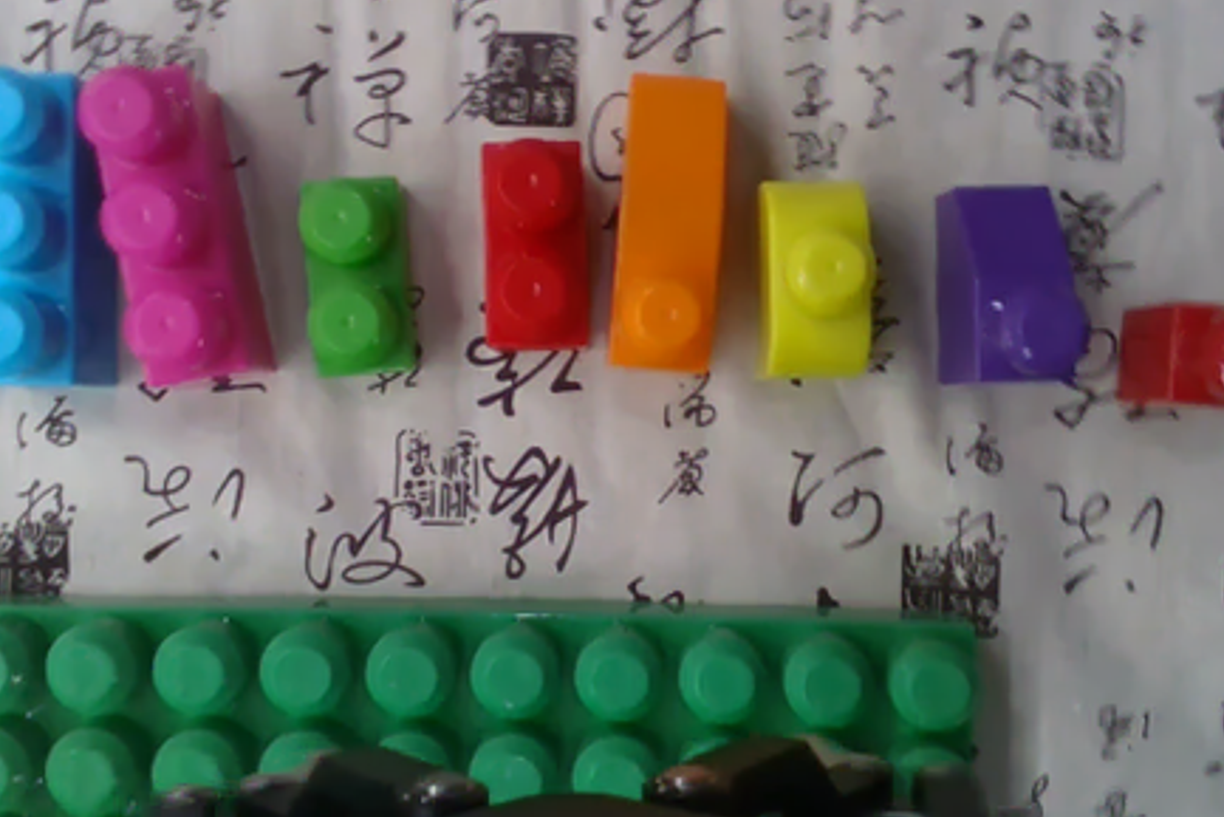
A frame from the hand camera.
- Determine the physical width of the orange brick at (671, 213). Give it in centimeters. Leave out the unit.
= 3.1
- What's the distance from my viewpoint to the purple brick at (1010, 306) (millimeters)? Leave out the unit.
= 372
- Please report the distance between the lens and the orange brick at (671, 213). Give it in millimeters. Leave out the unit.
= 383
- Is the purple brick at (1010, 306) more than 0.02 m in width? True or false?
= true
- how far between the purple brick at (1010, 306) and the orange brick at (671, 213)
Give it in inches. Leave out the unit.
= 4.0
